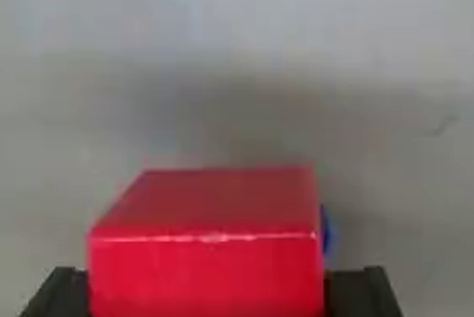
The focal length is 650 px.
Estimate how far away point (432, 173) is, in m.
0.266
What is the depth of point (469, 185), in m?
0.266
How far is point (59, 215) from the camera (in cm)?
27.2
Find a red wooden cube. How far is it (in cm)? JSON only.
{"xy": [208, 299], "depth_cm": 12.7}
